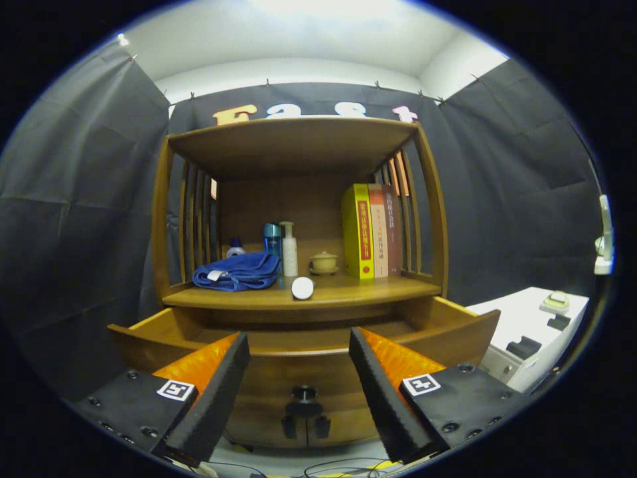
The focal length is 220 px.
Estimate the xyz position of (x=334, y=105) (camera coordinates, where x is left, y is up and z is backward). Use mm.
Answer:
(-108, 825, -958)

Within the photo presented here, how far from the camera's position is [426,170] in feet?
1.345

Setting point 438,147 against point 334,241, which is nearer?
point 334,241

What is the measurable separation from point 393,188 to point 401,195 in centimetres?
3.7

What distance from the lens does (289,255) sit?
66.2 cm

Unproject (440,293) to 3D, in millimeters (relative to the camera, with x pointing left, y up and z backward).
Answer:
(-247, -119, -372)

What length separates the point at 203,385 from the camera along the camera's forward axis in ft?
0.219

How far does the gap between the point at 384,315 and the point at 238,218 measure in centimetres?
56.8

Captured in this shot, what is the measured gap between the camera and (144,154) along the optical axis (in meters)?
0.734

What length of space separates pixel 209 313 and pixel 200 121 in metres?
1.119

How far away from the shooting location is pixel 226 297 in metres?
0.378

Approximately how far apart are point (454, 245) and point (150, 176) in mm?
1570

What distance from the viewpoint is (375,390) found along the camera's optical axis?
7.5 centimetres

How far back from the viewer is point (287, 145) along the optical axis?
0.475 m

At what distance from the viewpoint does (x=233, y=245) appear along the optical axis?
661 millimetres

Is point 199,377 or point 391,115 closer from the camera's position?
point 199,377

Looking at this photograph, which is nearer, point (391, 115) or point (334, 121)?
point (334, 121)

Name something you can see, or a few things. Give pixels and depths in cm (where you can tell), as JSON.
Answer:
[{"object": "cabinet", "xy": [298, 219], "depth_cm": 71.2}, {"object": "ceiling", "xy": [292, 33]}, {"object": "countertop", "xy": [371, 290], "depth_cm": 41.2}, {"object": "pulled-out drawer", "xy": [302, 345]}]
